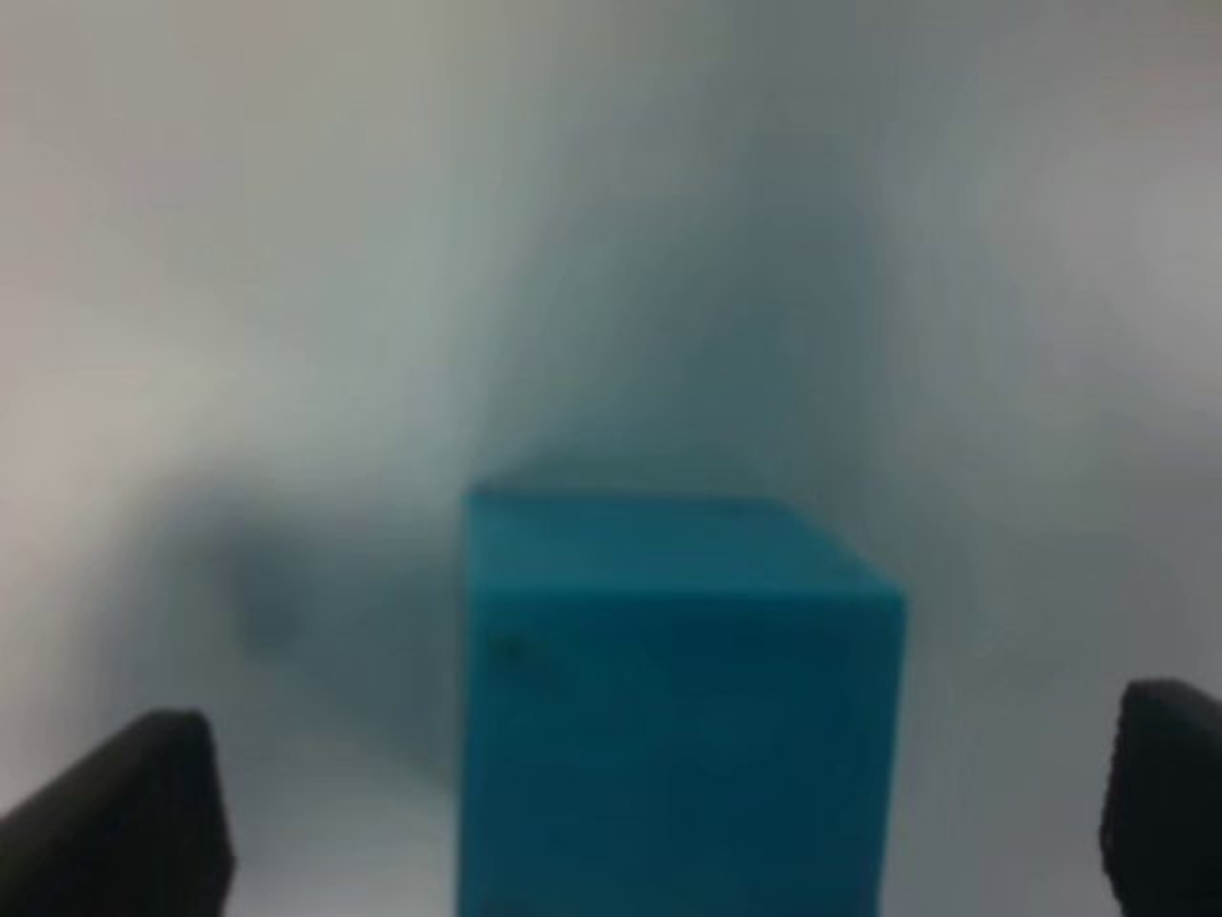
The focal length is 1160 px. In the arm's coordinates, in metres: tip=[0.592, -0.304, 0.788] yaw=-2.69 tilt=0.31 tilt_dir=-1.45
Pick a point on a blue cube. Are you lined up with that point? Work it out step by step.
Blue cube: pixel (678, 700)
Spot straight below the gripper: (639, 749)
Error right in the picture ≈ 0.001 m
Error up in the picture ≈ 0.011 m
Picture right, in the arm's axes = (cos(yaw), sin(yaw)) = (cos(-2.69), sin(-2.69)) = (-0.900, -0.436)
Picture up, in the arm's axes = (-sin(yaw), cos(yaw)) = (0.436, -0.900)
Move = error right · picture right + error up · picture up = 0.001 · (-0.900, -0.436) + 0.011 · (0.436, -0.900) = (0.004, -0.010) m
Goal = tip + move = (0.592, -0.304) + (0.004, -0.010) = (0.596, -0.314) m
Length of the move = √(0.004² + (-0.010)²) = 0.011 m
Lined up (within 0.02 m)? 0.011 < 0.02, so yes
